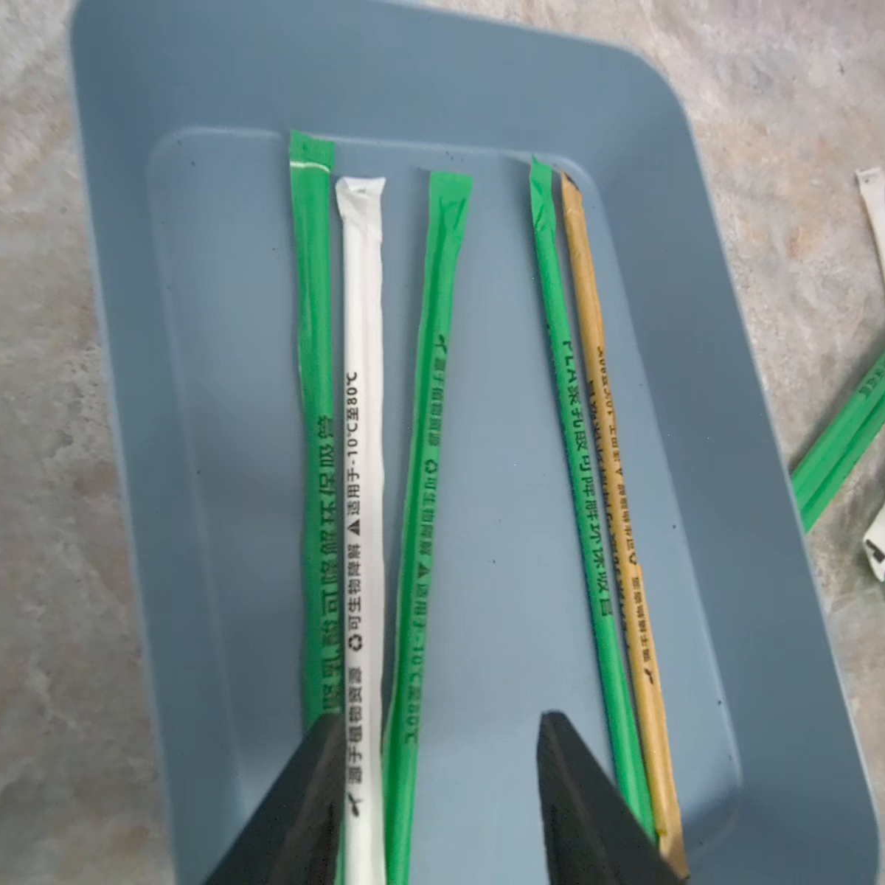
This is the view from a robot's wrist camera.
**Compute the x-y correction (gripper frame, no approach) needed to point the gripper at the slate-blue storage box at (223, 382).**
Left: 6.3 cm, up: 4.0 cm

